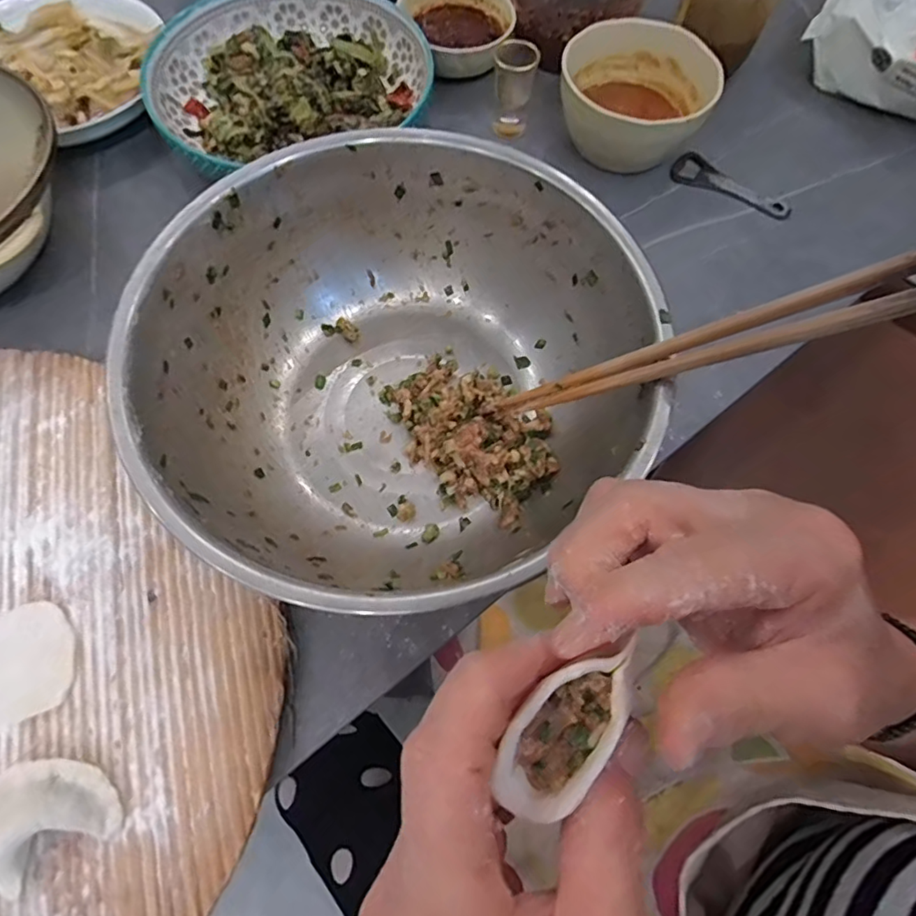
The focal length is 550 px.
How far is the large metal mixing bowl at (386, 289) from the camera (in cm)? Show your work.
Endpoints: (109, 392), (674, 392)
Real size ≈ 31.8 cm
Size in pixels = 674 - 109 = 565 px
Depth = focal length · real size / size in pixels = 550 · 31.8 / 565 = 31.0 cm
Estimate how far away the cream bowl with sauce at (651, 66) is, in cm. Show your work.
Endpoints: (560, 90), (723, 90)
Real size ≈ 13.0 cm
Size in pixels = 723 - 560 = 163 px
Depth = focal length · real size / size in pixels = 550 · 13.0 / 163 = 43.9 cm
